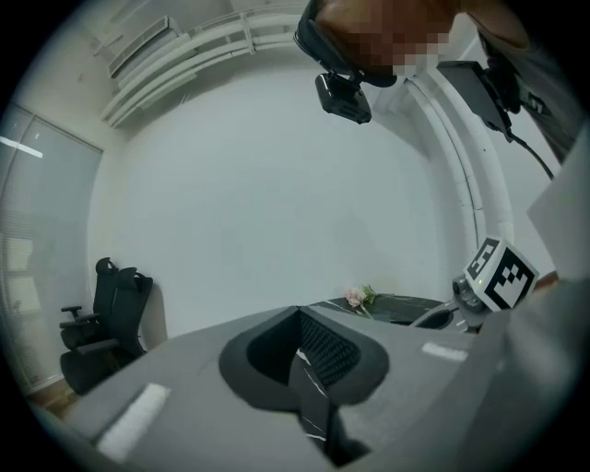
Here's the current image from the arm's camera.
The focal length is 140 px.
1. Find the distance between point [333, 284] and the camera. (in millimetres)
692 mm
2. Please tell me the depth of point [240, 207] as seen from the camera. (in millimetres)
734 mm
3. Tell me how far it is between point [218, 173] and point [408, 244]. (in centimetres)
122.2 cm
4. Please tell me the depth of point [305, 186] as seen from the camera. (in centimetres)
72.5 cm
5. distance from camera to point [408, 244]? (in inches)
27.0 in
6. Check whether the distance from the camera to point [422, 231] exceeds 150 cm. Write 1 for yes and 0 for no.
0
